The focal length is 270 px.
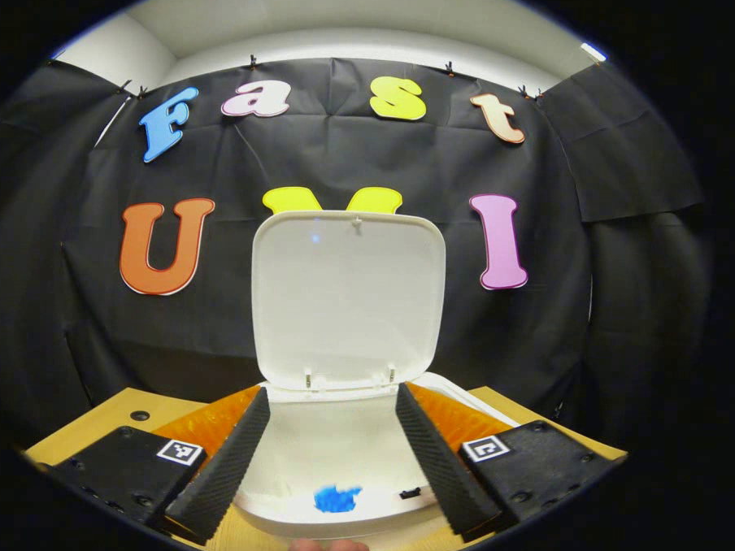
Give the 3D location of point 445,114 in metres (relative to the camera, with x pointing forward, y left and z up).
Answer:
(0.675, -0.274, 0.594)

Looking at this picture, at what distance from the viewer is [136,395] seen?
0.438 meters

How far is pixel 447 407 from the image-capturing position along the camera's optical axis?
114 millimetres

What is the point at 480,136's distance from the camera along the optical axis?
0.670 meters

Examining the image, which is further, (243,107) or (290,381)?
(243,107)

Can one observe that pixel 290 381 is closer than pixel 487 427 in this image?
No

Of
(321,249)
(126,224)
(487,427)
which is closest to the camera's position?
(487,427)

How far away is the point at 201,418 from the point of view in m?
0.084

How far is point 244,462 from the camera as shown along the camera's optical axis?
0.254 ft

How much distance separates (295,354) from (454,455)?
18.7 centimetres

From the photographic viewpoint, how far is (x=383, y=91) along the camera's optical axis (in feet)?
2.110

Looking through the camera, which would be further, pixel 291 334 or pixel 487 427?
pixel 291 334

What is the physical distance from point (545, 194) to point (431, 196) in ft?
1.361

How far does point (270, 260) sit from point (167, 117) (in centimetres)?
84.5

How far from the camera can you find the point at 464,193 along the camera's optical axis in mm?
658

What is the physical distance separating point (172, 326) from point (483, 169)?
39.41 inches

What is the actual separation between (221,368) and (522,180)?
1.077 m

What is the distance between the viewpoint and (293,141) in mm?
604

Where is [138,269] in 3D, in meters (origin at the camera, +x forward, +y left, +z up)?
(0.488, 0.597, 0.022)

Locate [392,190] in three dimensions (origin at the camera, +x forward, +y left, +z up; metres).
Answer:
(0.640, -0.068, 0.249)

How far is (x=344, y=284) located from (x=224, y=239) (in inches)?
18.72

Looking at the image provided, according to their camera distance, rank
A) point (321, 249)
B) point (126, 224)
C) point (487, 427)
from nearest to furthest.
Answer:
point (487, 427)
point (321, 249)
point (126, 224)

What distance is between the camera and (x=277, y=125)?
59.3 cm
